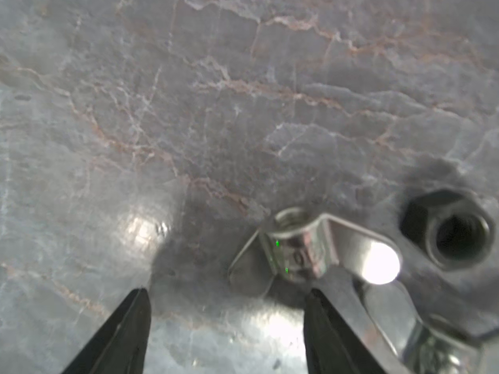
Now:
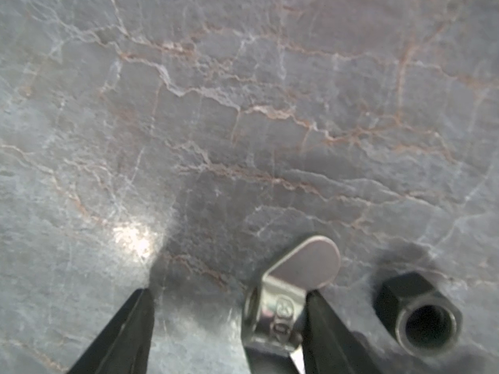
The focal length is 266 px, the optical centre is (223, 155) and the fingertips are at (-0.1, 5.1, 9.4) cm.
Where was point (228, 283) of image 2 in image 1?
[249, 206]
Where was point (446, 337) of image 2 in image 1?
[478, 247]
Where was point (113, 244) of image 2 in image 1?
[131, 168]
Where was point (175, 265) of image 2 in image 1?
[194, 189]
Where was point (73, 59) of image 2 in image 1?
out of view
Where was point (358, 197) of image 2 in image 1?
[384, 111]
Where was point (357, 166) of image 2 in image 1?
[382, 77]
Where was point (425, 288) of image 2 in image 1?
[456, 197]
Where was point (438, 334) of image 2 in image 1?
[469, 246]
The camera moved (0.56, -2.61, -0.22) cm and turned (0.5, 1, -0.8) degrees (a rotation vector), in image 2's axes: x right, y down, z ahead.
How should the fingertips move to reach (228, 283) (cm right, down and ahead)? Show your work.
Match in image 1: (249, 206)
Lens distortion: small
Without the rotation = (249, 206) rotated by (-0.5, -1, 0.8) degrees = (244, 209)
Parallax in y = 209 - 283 = -74 px
Pixels from centre = 209 - 155 = 54 px
Depth = (focal length * move down - pixels from centre * move ahead) / parallax = (266 * (-2.61) - 54 * (-0.22)) / (-74) = (-694.26 - (-11.88)) / (-74) = -682.38 / (-74) = 9.2 cm
Right of the camera ~ 0.2 cm
Down from the camera ~ 4.2 cm
From the fingertips = (right, down, depth) - fingertips = (0.2, 4.2, 9.2) - (-0.1, 5.1, 9.4) = (0.3, -0.9, -0.2) cm
Is that point where the fingertips would close? yes
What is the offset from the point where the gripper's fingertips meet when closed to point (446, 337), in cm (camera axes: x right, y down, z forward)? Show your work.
Match in image 1: (478, 247)
Lens distortion: small
Without the rotation = (478, 247) rotated by (-0.5, -1, 0.8) degrees = (469, 252)
Parallax in y = 252 - 337 = -85 px
Pixels from centre = 252 - 155 = 97 px
Depth = (focal length * move down - pixels from centre * move ahead) / parallax = (266 * (-2.61) - 97 * (-0.22)) / (-85) = (-694.26 - (-21.34)) / (-85) = -672.92 / (-85) = 7.9 cm
Right of the camera ~ 6.6 cm
Down from the camera ~ 5.1 cm
From the fingertips = (right, down, depth) - fingertips = (6.6, 5.1, 7.9) - (-0.1, 5.1, 9.4) = (6.7, 0.0, -1.5) cm
Is that point where the fingertips would close? no
